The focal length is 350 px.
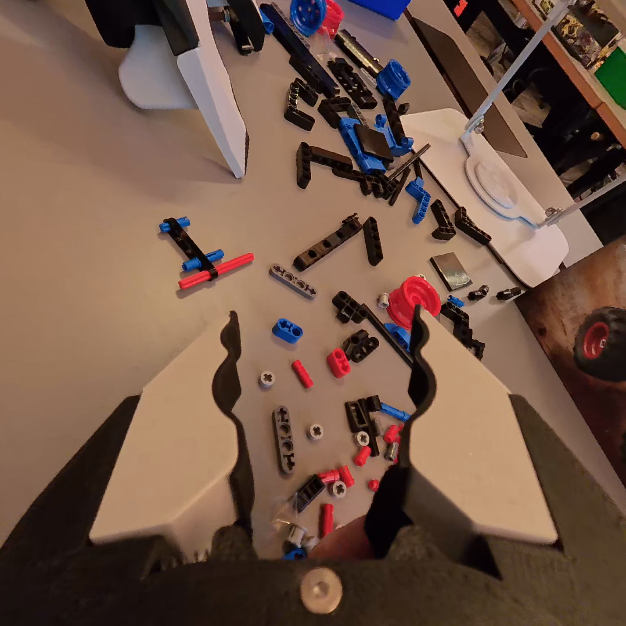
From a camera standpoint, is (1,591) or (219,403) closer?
(1,591)

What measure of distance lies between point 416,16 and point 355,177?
454 mm

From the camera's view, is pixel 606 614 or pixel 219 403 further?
pixel 219 403

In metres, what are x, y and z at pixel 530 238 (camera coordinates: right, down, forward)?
(0.241, -0.078, 0.389)

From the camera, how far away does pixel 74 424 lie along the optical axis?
0.132 meters

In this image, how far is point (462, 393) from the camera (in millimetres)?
87

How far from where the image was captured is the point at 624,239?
0.246 metres

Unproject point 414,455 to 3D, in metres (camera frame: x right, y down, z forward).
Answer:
(0.021, 0.030, 0.070)

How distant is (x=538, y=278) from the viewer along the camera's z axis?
353 mm

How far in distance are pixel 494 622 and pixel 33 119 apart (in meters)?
0.257

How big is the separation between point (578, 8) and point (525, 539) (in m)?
2.165

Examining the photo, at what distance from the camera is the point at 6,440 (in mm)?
122

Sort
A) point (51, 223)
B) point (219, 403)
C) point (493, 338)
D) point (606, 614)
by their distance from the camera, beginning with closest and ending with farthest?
point (606, 614) < point (219, 403) < point (51, 223) < point (493, 338)

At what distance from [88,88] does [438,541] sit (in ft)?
0.888

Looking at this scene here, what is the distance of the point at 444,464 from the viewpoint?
68 millimetres

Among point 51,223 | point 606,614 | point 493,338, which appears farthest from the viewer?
point 493,338

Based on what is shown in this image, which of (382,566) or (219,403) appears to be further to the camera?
(219,403)

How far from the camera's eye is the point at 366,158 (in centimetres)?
30.3

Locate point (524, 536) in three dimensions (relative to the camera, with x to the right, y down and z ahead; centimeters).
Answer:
(3.6, 3.8, 5.5)

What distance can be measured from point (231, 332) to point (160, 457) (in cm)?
5.5

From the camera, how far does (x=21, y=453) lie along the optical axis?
12.2cm

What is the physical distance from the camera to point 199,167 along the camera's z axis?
0.739 ft
